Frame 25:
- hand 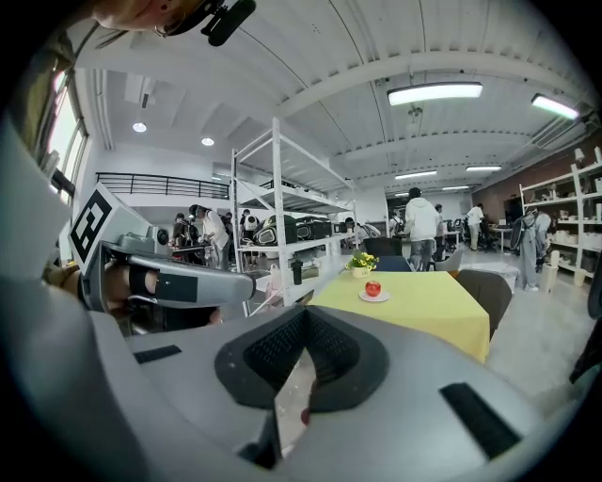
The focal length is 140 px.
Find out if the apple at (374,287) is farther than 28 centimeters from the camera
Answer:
yes
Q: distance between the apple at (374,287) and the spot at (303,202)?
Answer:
118 centimeters
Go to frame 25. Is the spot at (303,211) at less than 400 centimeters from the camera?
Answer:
yes
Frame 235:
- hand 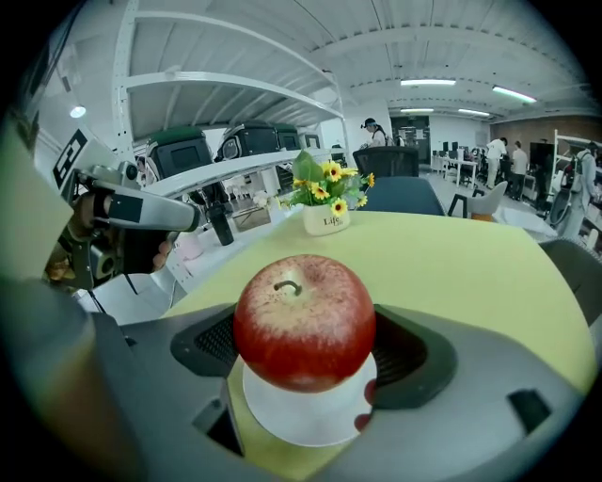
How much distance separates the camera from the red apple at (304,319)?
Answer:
5 centimeters
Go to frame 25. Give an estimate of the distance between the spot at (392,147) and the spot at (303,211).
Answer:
248 centimeters
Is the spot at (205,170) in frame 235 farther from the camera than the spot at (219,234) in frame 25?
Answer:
no
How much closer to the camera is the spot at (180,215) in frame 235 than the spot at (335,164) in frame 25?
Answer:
329 centimeters
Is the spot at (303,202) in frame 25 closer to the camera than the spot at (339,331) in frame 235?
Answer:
no
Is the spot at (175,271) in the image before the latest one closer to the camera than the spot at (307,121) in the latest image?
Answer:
yes
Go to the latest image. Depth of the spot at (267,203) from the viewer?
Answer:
78 centimeters
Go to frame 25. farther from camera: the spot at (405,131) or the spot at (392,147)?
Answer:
the spot at (392,147)
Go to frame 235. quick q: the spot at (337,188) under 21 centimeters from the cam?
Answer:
no
